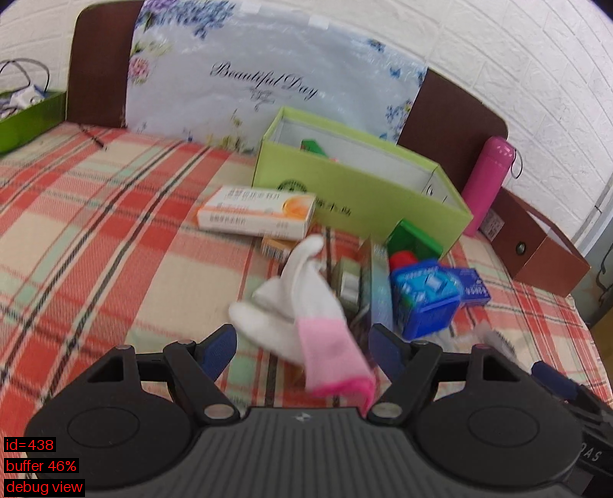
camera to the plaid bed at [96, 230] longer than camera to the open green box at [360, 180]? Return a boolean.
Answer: false
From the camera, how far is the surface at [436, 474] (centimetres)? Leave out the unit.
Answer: 3.8
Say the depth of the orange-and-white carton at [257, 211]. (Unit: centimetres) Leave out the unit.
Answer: 27.4
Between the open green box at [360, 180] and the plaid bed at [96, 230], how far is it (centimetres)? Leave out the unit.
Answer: 29.2
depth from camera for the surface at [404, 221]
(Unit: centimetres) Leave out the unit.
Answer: 31.3
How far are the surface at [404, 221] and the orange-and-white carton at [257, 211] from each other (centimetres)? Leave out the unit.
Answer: 16.7
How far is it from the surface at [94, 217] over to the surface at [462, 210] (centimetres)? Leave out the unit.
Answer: 45.7
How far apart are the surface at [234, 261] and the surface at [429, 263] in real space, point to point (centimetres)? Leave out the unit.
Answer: 19.3
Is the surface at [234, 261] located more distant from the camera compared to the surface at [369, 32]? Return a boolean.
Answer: false
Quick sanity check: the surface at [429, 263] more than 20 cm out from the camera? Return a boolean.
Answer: true
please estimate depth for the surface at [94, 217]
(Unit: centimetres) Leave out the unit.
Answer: 24.8
